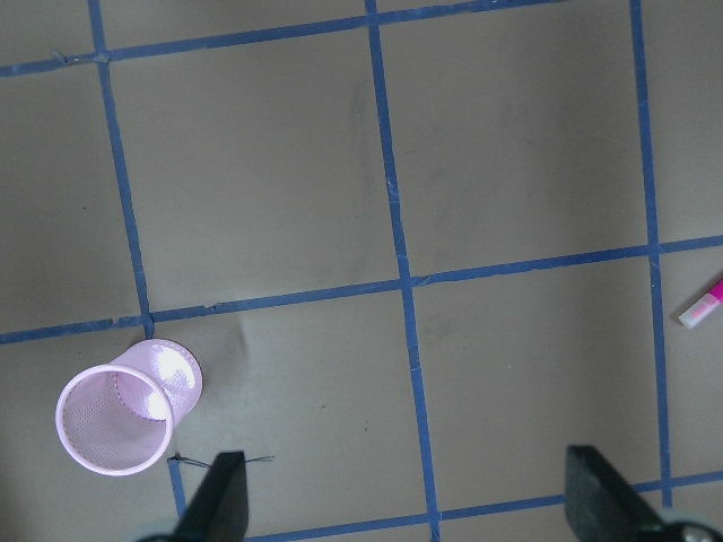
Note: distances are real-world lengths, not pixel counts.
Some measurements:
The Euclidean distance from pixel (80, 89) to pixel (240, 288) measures 22.8 centimeters.
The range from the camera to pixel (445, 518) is 52.8 centimeters.
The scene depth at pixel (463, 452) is 52.0 centimeters.
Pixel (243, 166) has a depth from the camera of 48.2 centimeters.
